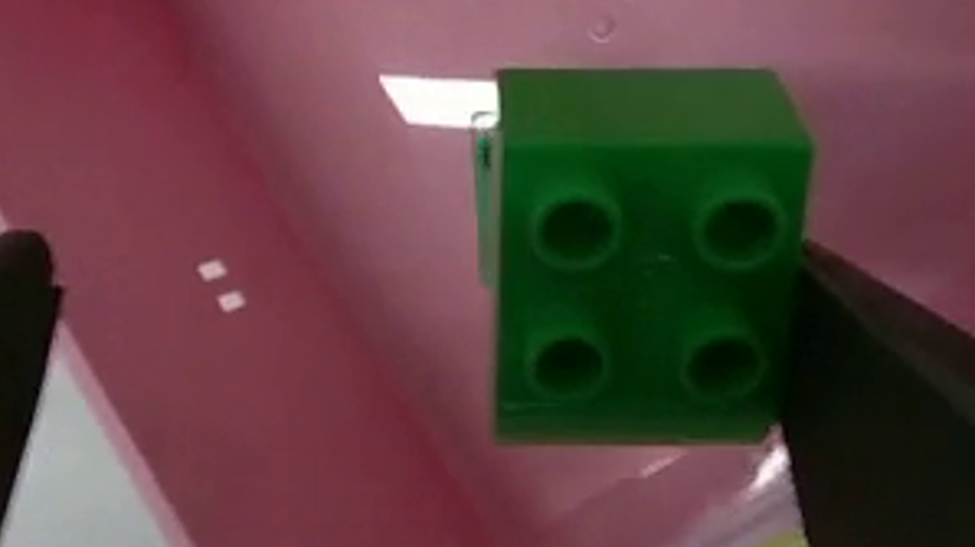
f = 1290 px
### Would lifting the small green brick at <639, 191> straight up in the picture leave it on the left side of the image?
no

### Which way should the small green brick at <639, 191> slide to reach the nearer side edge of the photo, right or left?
right

